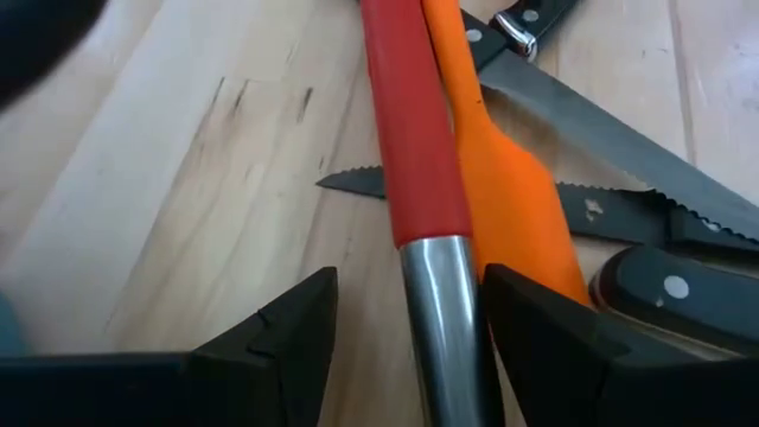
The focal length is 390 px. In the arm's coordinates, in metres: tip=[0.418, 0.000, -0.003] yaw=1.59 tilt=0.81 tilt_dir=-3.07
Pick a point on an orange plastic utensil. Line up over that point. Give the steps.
Orange plastic utensil: pixel (498, 178)
Where the gripper would land: (417, 284)
Error right in the picture ~ 0.025 m
Error up in the picture ~ 0.029 m
Picture right, in the arm's axes = (cos(yaw), sin(yaw)) = (cos(1.59), sin(1.59)) = (-0.019, 1.000)
Picture up, in the arm's axes = (-sin(yaw), cos(yaw)) = (-1.000, -0.019)
Move = error right * picture right + error up * picture up = 0.025 * (-0.019, 1.000) + 0.029 * (-1.000, -0.019) = (-0.029, 0.024) m
New position = tip + move = (0.418, 0.000) + (-0.029, 0.024) = (0.389, 0.024) m
Length of the move = sqrt((-0.029)**2 + 0.024**2) = 0.038 m
Lined up already (within 0.02 m)? 0.038 >= 0.02, so no
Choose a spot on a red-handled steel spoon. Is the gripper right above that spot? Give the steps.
Red-handled steel spoon: pixel (414, 154)
Where the gripper would land: (417, 284)
Error right in the picture ~ 0.000 m
Error up in the picture ~ 0.029 m
Picture right, in the arm's axes = (cos(yaw), sin(yaw)) = (cos(1.59), sin(1.59)) = (-0.019, 1.000)
Picture up, in the arm's axes = (-sin(yaw), cos(yaw)) = (-1.000, -0.019)
Move = error right * picture right + error up * picture up = 0.000 * (-0.019, 1.000) + 0.029 * (-1.000, -0.019) = (-0.029, -0.001) m
New position = tip + move = (0.418, 0.000) + (-0.029, -0.001) = (0.389, -0.001) m
Length of the move = sqrt((-0.029)**2 + (-0.001)**2) = 0.029 m
Lined up (within 0.02 m)? 0.029 >= 0.02, so no
